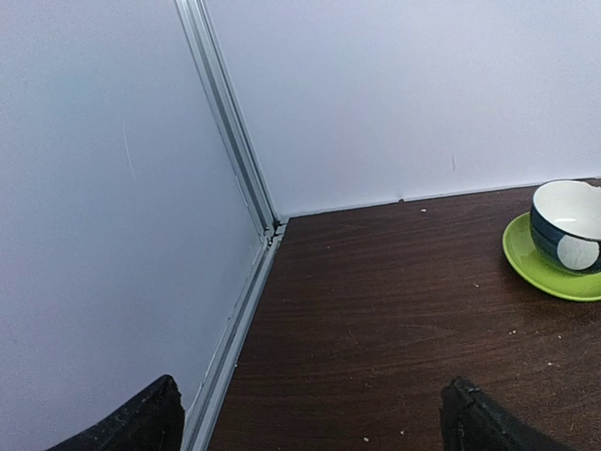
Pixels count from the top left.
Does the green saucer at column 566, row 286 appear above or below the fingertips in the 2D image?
Above
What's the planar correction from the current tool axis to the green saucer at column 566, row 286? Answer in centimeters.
Right by 24.6 centimeters; down by 5.3 centimeters
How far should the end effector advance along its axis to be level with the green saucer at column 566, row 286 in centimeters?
About 13.0 centimeters
